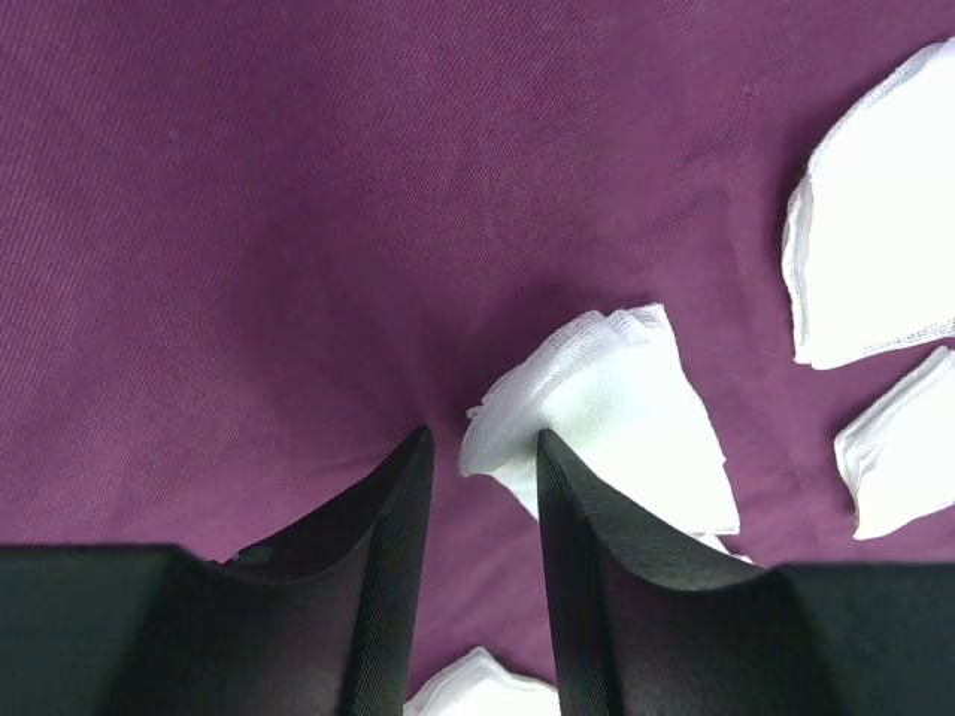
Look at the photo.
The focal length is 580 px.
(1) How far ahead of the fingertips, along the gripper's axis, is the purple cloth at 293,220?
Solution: 0.011m.
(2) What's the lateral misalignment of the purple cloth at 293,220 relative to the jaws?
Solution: Left by 0.036m.
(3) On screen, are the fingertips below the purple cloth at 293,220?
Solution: Yes.
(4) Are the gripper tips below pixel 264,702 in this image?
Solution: No.
